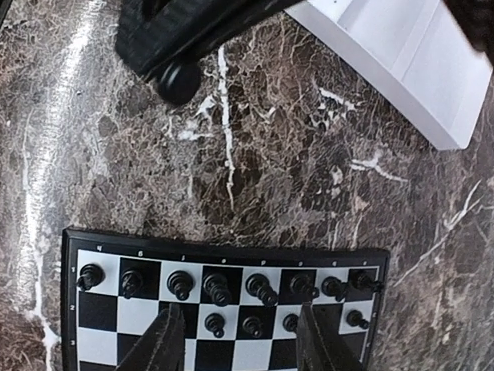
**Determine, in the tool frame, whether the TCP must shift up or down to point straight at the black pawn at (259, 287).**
down

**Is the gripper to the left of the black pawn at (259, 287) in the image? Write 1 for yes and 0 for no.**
1

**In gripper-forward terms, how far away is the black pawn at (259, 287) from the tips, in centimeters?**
11.7 cm

